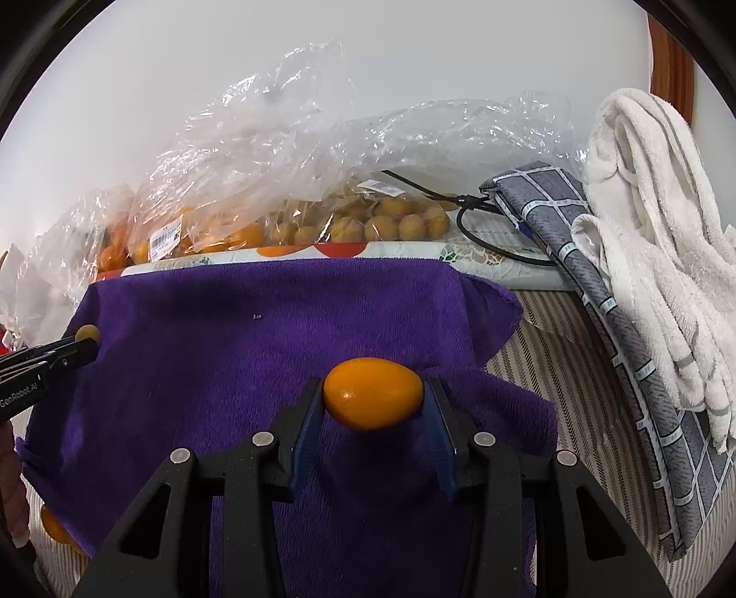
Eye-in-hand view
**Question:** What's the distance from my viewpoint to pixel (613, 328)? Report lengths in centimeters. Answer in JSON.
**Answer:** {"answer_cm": 11.6}

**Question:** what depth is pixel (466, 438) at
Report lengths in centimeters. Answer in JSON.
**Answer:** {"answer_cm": 7.6}

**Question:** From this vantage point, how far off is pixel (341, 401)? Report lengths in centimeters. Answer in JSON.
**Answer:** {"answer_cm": 10.5}

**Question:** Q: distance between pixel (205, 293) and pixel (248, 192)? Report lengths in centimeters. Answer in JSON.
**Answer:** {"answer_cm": 10.0}

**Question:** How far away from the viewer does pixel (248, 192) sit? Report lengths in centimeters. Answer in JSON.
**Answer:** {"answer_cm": 21.7}

